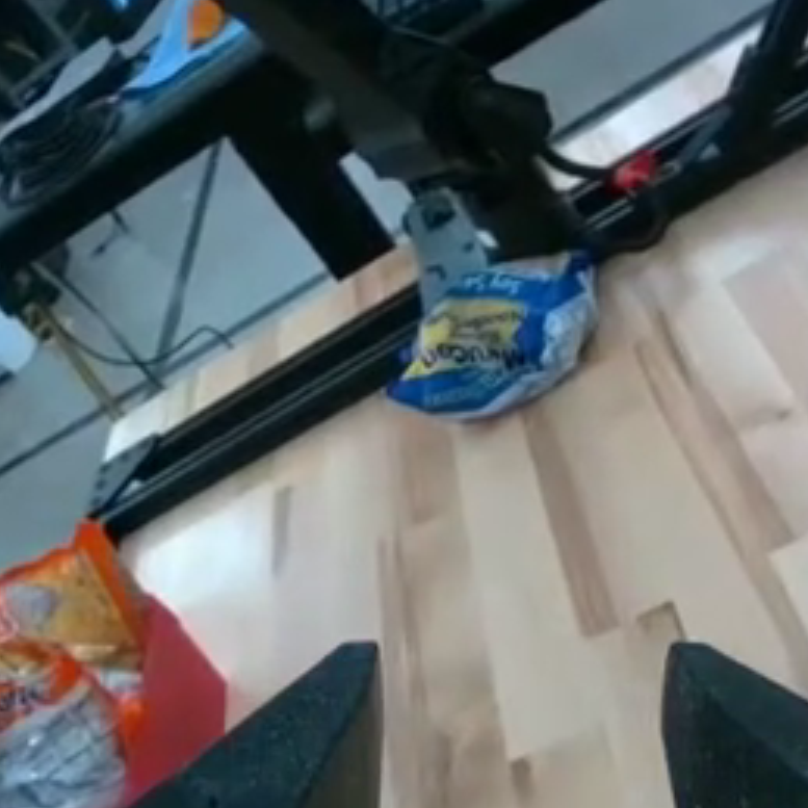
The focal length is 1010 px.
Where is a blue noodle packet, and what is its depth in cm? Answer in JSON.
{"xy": [491, 357], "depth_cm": 58.5}
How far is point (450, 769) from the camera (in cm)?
44.4
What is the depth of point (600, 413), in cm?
54.6
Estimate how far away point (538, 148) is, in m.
0.602
